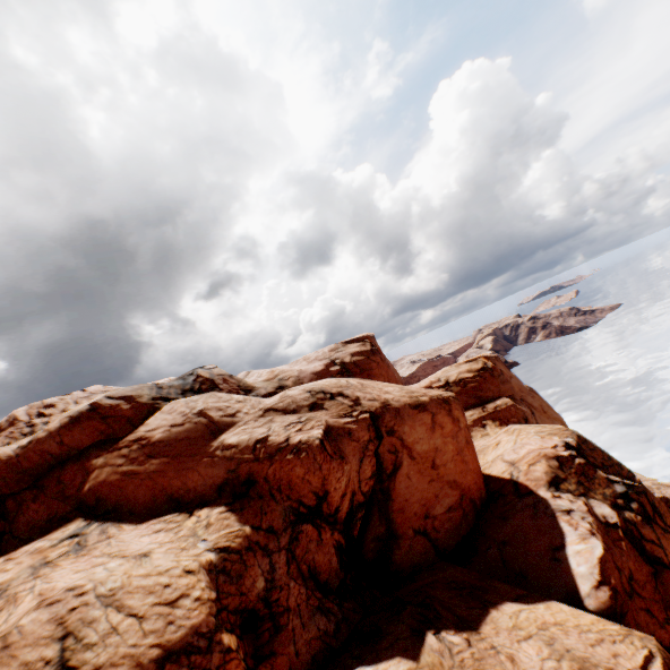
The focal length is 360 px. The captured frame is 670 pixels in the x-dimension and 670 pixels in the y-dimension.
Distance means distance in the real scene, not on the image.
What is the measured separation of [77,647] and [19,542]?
33.0 feet

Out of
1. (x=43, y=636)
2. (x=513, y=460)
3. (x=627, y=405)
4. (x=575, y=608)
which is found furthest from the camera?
(x=627, y=405)

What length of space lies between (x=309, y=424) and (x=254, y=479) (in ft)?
13.2

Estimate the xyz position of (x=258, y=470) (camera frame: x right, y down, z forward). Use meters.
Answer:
(-3.83, 6.89, 18.11)

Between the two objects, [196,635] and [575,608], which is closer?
[196,635]

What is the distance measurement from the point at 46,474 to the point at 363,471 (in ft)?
54.4

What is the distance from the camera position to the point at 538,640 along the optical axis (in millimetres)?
12650

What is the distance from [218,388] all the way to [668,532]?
2879cm

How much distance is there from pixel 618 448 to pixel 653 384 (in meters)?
21.9

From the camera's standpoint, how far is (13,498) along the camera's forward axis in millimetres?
17959

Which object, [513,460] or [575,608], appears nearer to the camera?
[575,608]

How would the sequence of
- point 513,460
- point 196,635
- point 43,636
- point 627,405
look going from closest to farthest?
point 43,636
point 196,635
point 513,460
point 627,405

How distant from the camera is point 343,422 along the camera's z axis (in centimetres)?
2052

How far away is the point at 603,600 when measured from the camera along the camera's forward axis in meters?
15.0

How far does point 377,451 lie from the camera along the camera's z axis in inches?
839

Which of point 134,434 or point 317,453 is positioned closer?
point 317,453

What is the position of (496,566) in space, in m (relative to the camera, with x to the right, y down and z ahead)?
(8.92, 12.88, 19.42)

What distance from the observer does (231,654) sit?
36.0ft

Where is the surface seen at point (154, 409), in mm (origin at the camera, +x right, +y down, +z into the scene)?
(-11180, 4712, 22634)

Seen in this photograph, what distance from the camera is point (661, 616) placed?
51.9ft

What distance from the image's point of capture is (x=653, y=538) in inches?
729

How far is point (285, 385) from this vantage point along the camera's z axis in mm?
27468

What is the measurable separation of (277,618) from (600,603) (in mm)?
13729
